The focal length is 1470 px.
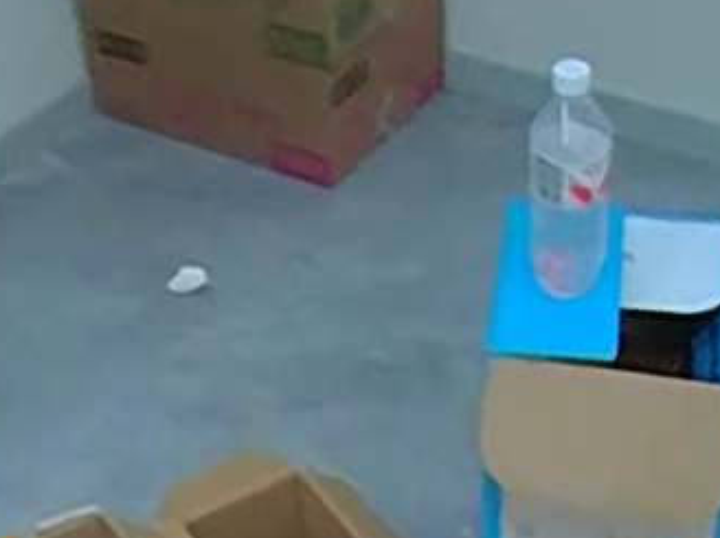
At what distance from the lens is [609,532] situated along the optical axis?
1.286 meters

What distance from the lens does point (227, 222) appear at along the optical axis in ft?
6.288

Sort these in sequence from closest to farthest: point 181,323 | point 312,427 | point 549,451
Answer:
point 549,451
point 312,427
point 181,323

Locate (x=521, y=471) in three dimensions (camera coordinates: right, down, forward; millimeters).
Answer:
(133, 166, 1207)

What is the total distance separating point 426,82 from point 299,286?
1.049ft

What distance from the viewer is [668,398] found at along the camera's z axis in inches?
45.76

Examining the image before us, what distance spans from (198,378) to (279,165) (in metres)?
0.321

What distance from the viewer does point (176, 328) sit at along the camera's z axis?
181.3 centimetres

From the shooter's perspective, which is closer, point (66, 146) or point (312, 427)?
point (312, 427)

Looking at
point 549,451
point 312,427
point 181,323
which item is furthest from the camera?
point 181,323

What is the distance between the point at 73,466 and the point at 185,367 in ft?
0.576

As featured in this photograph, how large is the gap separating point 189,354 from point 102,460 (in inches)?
6.56

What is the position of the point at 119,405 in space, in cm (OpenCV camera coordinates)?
(-28.9, 16.4, 177.6)

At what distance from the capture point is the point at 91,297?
1.864 m

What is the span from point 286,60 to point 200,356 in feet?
1.223

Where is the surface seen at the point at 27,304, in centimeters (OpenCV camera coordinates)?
(-41.7, 4.4, 185.7)

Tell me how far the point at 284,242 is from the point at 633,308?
67.5 cm

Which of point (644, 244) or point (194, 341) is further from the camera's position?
point (194, 341)

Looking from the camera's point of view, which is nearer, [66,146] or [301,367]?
[301,367]

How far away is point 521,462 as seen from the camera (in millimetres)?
1211

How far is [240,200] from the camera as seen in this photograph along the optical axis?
192.7cm

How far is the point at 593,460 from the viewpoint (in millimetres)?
1185

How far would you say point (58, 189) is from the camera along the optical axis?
193.4 cm
